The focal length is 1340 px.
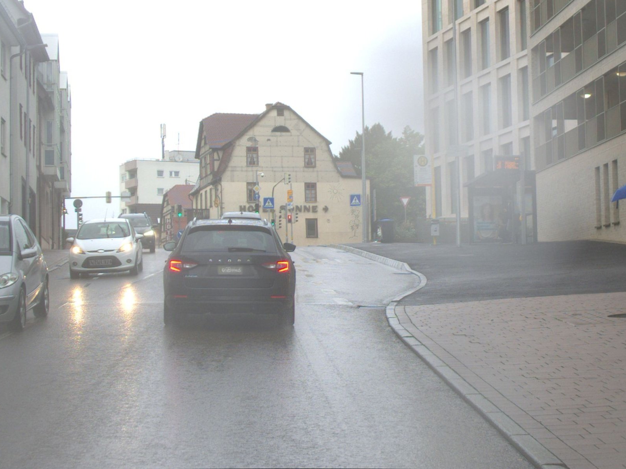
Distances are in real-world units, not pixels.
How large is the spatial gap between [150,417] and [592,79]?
41.5 m

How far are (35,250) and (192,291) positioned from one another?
2.94 m

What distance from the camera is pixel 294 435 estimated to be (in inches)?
368

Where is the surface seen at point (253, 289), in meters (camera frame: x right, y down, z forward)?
(-0.75, 0.69, 17.02)

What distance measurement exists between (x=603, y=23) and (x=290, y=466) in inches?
1863

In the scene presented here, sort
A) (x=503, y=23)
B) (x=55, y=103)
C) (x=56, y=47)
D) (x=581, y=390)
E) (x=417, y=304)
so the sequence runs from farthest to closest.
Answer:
(x=503, y=23), (x=55, y=103), (x=56, y=47), (x=417, y=304), (x=581, y=390)

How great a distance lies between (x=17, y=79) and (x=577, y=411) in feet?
132

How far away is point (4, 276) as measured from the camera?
18.0 m

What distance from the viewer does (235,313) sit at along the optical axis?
17227 millimetres

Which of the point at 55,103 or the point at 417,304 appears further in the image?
the point at 55,103

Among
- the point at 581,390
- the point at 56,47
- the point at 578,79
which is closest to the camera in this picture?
the point at 581,390

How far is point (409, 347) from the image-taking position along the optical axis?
15.5 metres

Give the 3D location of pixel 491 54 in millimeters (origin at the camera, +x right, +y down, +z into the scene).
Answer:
(10385, -10423, 77976)

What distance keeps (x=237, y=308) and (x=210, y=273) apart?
1.86 feet

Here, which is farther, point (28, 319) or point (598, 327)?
point (28, 319)

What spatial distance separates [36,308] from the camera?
18.4m

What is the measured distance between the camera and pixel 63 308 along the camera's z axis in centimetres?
2105

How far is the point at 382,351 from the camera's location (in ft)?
49.4

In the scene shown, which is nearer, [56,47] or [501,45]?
[56,47]

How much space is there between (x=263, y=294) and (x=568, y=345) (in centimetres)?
415

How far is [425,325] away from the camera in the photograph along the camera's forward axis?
17876mm

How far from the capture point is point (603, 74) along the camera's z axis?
4813 centimetres

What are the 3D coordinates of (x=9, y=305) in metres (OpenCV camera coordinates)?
(-4.09, 0.95, 17.99)
